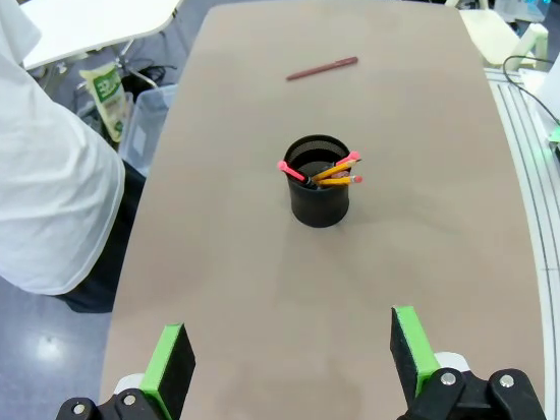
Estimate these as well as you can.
<question>Would you say the pen holder at 321,182 lies more than 24 cm from where the camera is?</question>
<answer>Yep.</answer>
<question>How much distance separates the camera from pixel 218,342?</question>
<answer>45.0 cm.</answer>
<question>how far away is pixel 427,36 from the pen holder at 321,182</question>
<answer>48.4 cm.</answer>
